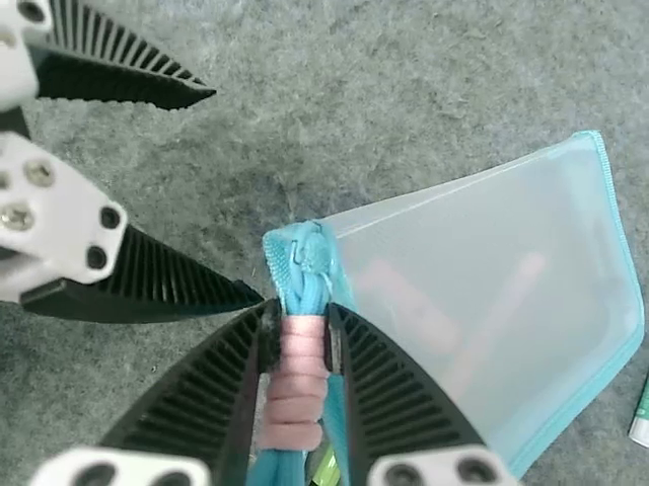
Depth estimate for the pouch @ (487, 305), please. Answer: Around 10 inches.
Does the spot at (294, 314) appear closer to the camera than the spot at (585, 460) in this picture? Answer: Yes.
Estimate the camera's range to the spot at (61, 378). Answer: Around 8 inches.
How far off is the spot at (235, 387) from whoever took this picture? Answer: Around 4 inches.
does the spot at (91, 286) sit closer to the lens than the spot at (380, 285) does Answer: Yes.
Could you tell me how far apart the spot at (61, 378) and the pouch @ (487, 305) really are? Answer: Around 8 inches.
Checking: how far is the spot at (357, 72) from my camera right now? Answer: Around 10 inches.
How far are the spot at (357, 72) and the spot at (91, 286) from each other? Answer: Around 8 inches.
